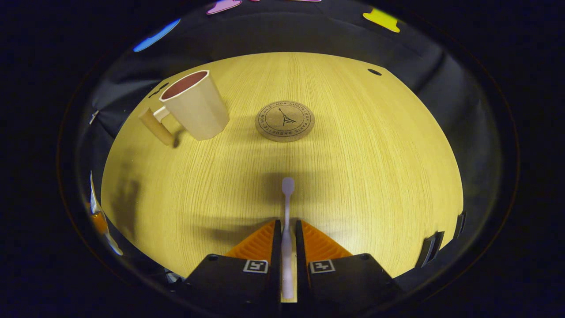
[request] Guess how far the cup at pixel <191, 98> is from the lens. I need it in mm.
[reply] 130 mm.
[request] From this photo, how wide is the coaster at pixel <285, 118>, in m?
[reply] 0.096 m.
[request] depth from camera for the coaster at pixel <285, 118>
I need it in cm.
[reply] 21.9 cm.
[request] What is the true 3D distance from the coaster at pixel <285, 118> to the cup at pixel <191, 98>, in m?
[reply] 0.147 m.
